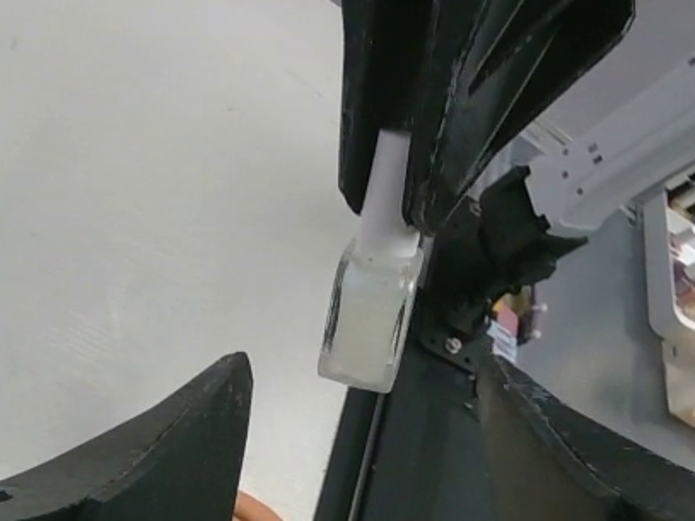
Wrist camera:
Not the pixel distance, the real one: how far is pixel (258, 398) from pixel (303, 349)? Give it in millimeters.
The estimated distance from pixel (303, 349) to pixel (258, 398) is 59 mm.

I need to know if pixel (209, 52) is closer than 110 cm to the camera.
yes

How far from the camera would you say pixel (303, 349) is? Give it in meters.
The estimated depth of pixel (303, 349) from the camera is 0.537 m.

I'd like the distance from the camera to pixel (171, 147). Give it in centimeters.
From where the picture was taken, pixel (171, 147) is about 55.5 cm away.

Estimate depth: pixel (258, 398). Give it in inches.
The distance from the camera to pixel (258, 398) is 19.6 in.

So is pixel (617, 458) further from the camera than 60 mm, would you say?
yes

